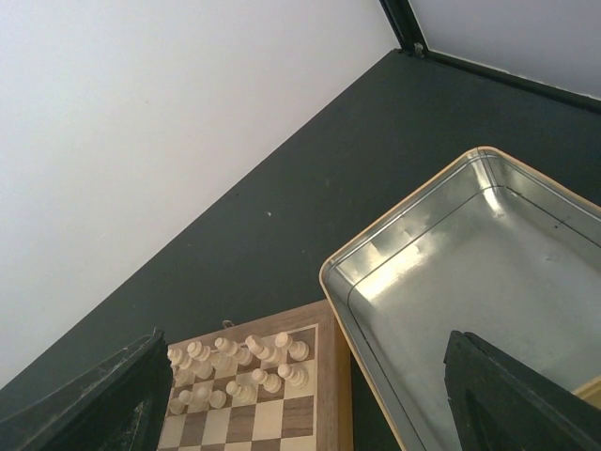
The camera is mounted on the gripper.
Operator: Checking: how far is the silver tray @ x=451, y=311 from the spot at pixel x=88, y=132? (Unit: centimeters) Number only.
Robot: 56.2
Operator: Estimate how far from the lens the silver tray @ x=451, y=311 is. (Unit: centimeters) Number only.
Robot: 29.7
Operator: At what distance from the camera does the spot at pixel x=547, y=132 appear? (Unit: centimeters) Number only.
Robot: 34.4
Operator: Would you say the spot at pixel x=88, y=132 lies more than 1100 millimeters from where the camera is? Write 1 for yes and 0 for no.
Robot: 0
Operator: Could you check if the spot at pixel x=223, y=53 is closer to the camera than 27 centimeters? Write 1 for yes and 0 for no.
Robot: 0
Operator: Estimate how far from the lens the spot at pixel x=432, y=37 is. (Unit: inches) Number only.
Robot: 22.8
